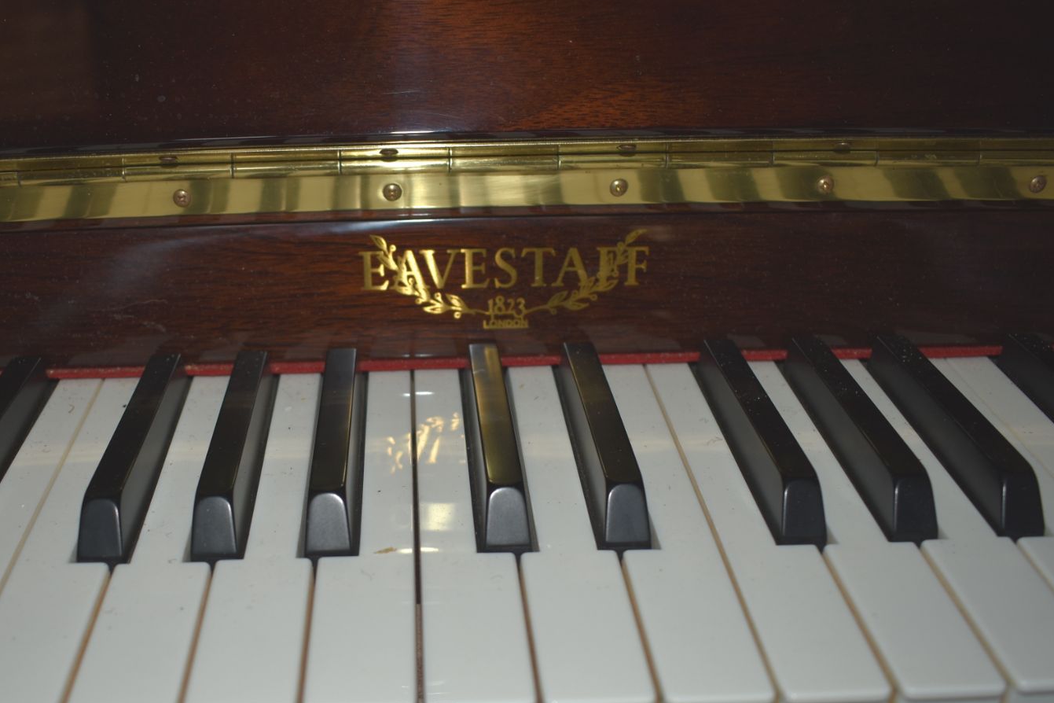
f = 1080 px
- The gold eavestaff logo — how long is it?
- 73mm
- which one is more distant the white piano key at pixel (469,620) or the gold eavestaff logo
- The gold eavestaff logo
